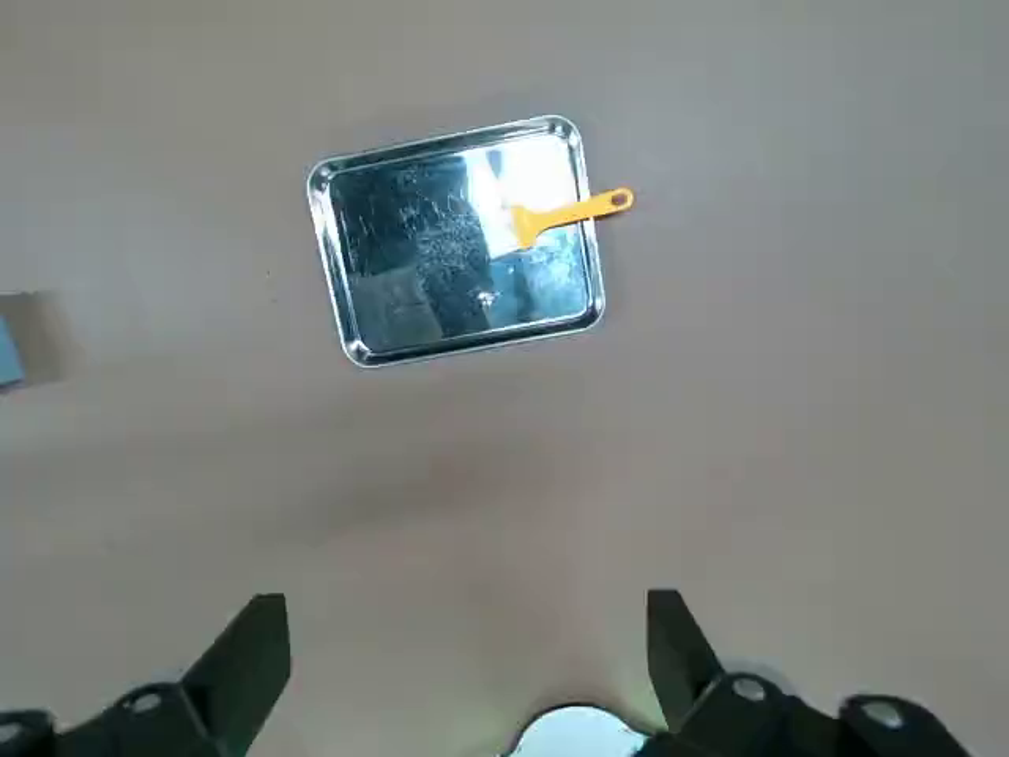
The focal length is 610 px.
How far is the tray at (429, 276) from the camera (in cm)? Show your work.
Actual span ≈ 20.6 cm
Edge pixels: (438, 138), (479, 347)
Span in pixels = √((479 - 438)² + (347 - 138)²) = 213 px
Depth = focal length × actual span / span in pixels = 610 × 20.6 / 213 = 59.0 cm
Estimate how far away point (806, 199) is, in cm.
58.8
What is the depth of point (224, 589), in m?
0.689
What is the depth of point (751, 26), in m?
0.560
